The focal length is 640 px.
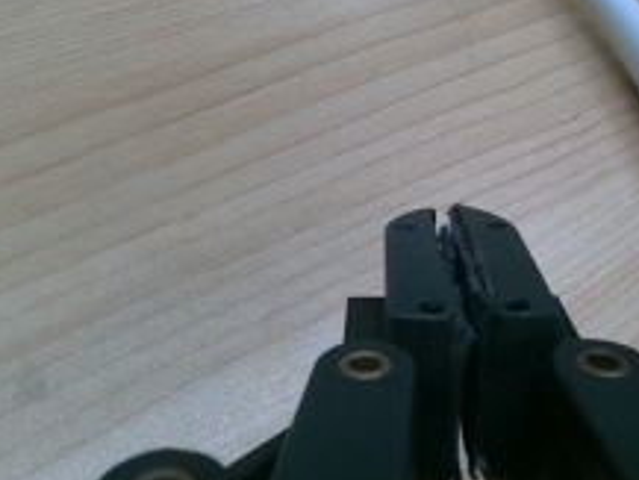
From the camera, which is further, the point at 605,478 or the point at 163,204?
the point at 163,204

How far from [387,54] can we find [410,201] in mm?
48

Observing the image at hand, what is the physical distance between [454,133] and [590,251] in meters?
0.047

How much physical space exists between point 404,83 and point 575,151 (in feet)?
0.166

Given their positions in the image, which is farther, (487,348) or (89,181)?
(89,181)

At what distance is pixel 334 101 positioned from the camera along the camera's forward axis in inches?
6.74

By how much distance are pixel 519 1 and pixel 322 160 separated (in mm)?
88

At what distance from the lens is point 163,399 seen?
5.29 inches

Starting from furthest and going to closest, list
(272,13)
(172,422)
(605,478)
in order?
1. (272,13)
2. (172,422)
3. (605,478)

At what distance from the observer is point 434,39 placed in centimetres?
18.3

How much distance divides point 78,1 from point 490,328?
15.7 centimetres

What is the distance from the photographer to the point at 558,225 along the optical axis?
158mm

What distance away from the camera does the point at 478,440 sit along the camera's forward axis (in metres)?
0.078

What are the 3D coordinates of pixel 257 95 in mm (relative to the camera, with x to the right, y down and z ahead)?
(-16, -38, 170)

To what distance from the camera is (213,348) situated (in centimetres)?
13.9

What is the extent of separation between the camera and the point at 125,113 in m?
0.165

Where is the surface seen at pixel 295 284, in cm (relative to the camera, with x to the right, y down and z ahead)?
(-0.5, 1.0, 14.7)

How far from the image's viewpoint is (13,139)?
0.524 feet

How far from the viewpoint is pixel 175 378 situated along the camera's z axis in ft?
0.447

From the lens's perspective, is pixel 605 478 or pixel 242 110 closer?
pixel 605 478

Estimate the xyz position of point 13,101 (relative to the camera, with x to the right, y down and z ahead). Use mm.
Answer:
(-75, -34, 164)

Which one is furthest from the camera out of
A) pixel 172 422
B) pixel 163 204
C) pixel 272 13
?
pixel 272 13

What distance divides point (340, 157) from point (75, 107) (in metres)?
0.067
